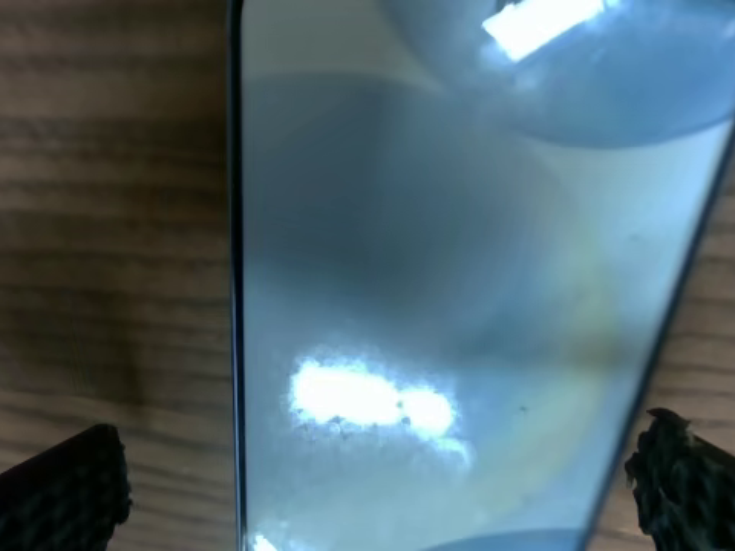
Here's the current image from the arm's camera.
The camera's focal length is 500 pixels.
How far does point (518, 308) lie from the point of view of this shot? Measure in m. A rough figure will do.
About 0.09 m from the camera.
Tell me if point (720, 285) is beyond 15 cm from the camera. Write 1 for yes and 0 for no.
0
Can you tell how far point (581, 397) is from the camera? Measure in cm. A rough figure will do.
Approximately 10 cm.
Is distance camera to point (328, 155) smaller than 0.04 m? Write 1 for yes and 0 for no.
0
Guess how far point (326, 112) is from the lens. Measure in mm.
I'd estimate 80 mm.
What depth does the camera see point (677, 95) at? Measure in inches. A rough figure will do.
Depth: 3 in.
